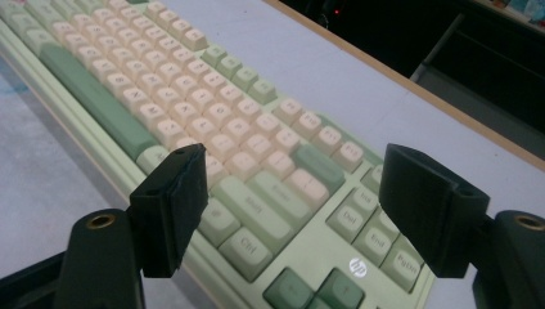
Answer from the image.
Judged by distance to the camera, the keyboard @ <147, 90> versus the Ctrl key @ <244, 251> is farther.
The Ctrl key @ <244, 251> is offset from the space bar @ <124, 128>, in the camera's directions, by 0.075 m right, 0.063 m down and 0.031 m back.
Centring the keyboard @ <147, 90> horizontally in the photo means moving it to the right.
